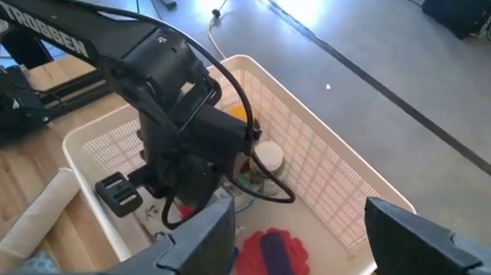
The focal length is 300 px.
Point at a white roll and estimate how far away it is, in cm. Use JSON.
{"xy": [21, 240], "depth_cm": 48.2}
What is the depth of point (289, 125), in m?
0.495
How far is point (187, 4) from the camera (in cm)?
251.3
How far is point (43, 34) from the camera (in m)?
0.292
